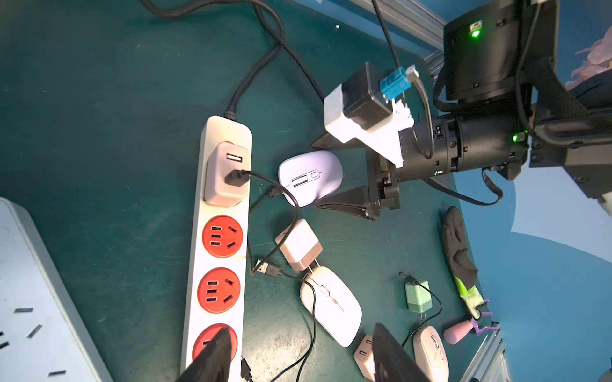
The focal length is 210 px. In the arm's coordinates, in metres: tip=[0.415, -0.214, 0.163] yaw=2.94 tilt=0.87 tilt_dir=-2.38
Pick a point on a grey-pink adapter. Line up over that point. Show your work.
Grey-pink adapter: at (224, 175)
Going straight down, the gripper lands at: (227, 292)
Gap right in the image ≈ -0.021 m
Gap up in the image ≈ 0.084 m
Image right, in the arm's axes = (cos(yaw), sin(yaw)) = (cos(2.94), sin(2.94)) = (-0.980, 0.200)
Image up, in the arm's axes = (-sin(yaw), cos(yaw)) = (-0.200, -0.980)
Move = gap right × image right + gap up × image up = -0.021 × (-0.980, 0.200) + 0.084 × (-0.200, -0.980) = (0.004, -0.087) m
New position = tip + move = (0.415, -0.214) + (0.004, -0.087) = (0.419, -0.301) m
Length of the move = √(0.004² + (-0.087)²) = 0.087 m
Lined up already (within 0.02 m)? 0.087 ≥ 0.02, so no
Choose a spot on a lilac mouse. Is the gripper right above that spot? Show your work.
Lilac mouse: at (309, 176)
Going straight down, the gripper lands at: (227, 292)
Gap right in the image ≈ 0.089 m
Gap up in the image ≈ 0.117 m
Image right, in the arm's axes = (cos(yaw), sin(yaw)) = (cos(2.94), sin(2.94)) = (-0.980, 0.200)
Image up, in the arm's axes = (-sin(yaw), cos(yaw)) = (-0.200, -0.980)
Move = gap right × image right + gap up × image up = 0.089 × (-0.980, 0.200) + 0.117 × (-0.200, -0.980) = (-0.111, -0.097) m
New position = tip + move = (0.415, -0.214) + (-0.111, -0.097) = (0.304, -0.311) m
Length of the move = √((-0.111)² + (-0.097)²) = 0.147 m
Lined up (within 0.02 m)? 0.147 ≥ 0.02, so no
